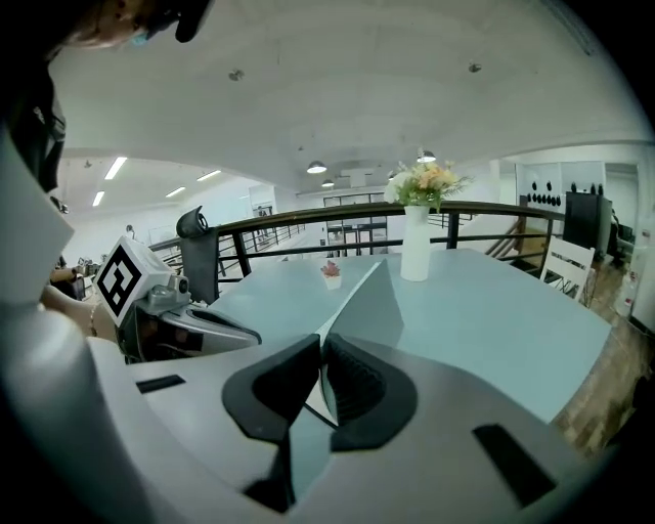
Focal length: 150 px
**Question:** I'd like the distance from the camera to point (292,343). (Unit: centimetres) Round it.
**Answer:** 9 cm.

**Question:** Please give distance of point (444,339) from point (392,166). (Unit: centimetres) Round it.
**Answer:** 615 cm.

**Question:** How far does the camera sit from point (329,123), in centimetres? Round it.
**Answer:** 311 cm.

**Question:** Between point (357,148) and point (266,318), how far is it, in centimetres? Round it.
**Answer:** 520 cm.

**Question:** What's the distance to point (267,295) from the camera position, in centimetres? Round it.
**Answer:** 48 cm.

